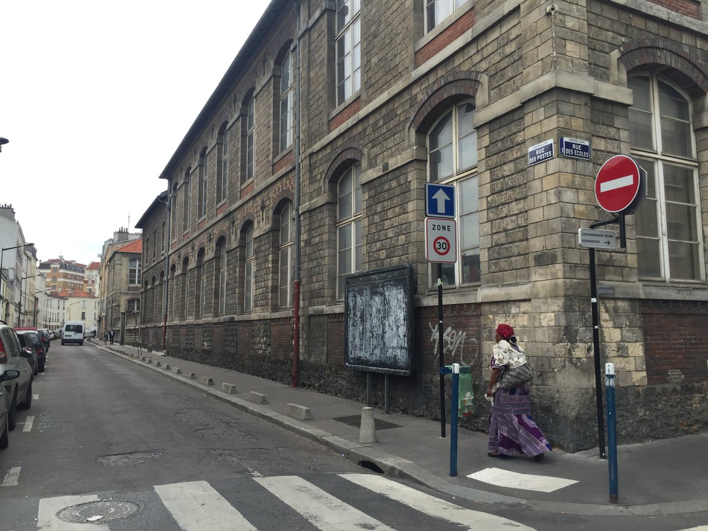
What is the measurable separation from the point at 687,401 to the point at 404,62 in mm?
7554

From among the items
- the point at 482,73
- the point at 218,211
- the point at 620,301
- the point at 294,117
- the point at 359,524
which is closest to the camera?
the point at 359,524

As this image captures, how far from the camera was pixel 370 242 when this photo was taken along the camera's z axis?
11.9m

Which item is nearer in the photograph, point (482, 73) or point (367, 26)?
point (482, 73)

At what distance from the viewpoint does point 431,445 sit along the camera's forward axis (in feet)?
25.6

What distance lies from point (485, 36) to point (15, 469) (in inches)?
343

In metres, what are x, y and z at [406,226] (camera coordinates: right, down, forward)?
(0.97, -0.72, 10.77)

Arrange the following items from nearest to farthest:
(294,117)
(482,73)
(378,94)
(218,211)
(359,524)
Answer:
(359,524) < (482,73) < (378,94) < (294,117) < (218,211)

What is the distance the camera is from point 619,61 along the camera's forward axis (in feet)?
27.2

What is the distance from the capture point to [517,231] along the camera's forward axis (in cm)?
818

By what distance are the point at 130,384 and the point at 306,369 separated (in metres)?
5.65

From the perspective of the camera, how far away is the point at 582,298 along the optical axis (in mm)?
7395

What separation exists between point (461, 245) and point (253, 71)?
45.2ft

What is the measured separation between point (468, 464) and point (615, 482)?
6.22 feet

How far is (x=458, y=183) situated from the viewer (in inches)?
393

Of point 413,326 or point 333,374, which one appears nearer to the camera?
point 413,326

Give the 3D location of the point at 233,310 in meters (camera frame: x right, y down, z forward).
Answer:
(-4.43, 1.67, 21.36)

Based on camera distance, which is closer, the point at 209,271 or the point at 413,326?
the point at 413,326

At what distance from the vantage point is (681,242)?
891cm

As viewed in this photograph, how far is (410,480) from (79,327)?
5768cm

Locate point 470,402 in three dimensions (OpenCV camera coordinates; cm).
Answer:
(169, 198, 838)

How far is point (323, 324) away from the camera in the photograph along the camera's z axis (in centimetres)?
1385

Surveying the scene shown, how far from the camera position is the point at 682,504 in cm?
528
